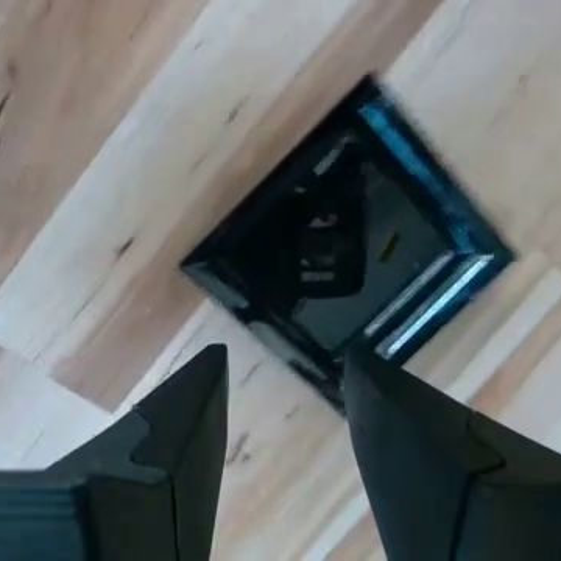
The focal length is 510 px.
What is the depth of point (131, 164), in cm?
11.5
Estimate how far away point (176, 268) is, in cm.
12.3
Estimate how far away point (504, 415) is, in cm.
15.0
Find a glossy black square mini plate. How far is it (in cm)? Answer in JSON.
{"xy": [357, 250], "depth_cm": 12.1}
